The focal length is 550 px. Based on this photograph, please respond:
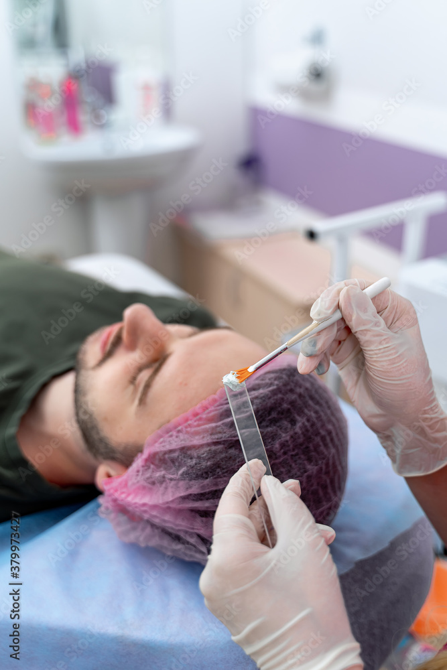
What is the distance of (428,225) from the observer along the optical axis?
1.86 metres

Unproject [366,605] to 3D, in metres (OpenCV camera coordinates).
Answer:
(0.24, 0.45, 0.91)

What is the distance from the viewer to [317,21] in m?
2.11

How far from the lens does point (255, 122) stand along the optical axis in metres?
2.77

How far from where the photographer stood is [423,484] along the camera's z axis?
87 cm

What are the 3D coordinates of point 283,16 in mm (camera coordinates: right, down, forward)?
(252, -1349, 2314)

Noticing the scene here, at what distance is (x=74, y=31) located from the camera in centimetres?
242

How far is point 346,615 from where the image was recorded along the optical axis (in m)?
0.63

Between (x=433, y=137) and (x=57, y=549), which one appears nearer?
(x=57, y=549)

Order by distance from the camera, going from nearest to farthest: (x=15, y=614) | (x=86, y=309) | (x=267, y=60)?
(x=15, y=614) → (x=86, y=309) → (x=267, y=60)

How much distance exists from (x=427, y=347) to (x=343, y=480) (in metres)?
0.44

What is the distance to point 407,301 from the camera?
77cm

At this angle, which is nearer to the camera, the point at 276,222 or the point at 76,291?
the point at 76,291

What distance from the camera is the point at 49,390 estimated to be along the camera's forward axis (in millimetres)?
1201

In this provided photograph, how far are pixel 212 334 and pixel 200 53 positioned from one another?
210 cm

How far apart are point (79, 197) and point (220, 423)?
80.8 inches

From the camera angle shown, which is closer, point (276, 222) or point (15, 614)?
point (15, 614)

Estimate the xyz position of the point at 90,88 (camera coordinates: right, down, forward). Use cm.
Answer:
(-62, -114, 253)

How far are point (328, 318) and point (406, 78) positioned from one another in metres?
1.45

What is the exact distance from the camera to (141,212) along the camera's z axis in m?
2.50

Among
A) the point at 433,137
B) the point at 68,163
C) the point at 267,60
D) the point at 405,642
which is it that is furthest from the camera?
the point at 267,60

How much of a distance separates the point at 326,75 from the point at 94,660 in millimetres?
2087

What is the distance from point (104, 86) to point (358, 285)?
2.29m
